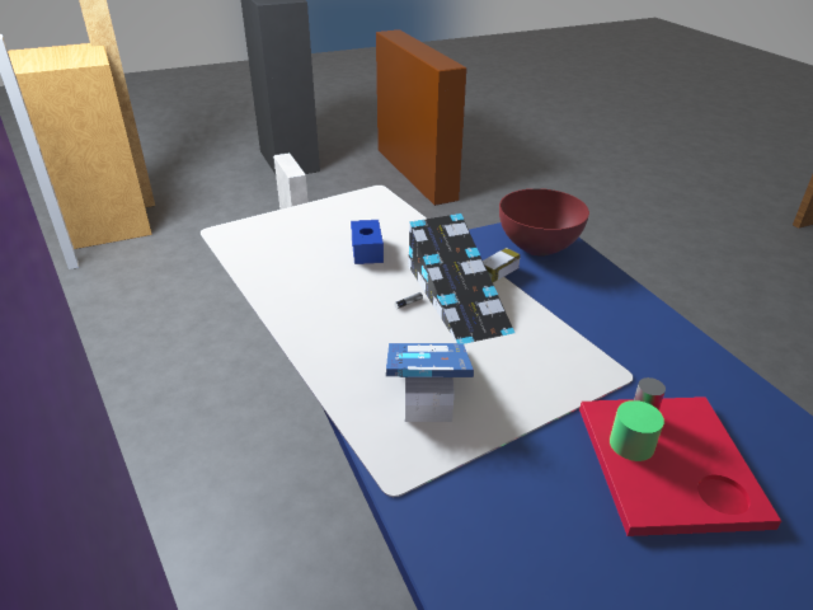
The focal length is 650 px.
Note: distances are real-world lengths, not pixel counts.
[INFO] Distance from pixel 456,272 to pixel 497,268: 7.7 centimetres
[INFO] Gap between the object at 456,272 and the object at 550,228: 6.9 centimetres
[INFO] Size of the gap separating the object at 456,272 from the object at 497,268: 0.7 centimetres
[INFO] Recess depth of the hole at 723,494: 0.7 centimetres
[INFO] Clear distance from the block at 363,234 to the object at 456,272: 4.0 centimetres
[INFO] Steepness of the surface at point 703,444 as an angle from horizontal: 0°
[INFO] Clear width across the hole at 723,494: 4.9 centimetres
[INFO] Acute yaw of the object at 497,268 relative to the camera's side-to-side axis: 43°
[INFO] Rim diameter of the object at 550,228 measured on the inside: 13.5 centimetres
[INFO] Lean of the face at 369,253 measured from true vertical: 0°
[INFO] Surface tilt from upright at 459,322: 69°
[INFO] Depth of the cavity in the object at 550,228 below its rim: 6.7 centimetres
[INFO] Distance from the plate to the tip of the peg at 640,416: 4.2 centimetres
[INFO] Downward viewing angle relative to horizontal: 36°
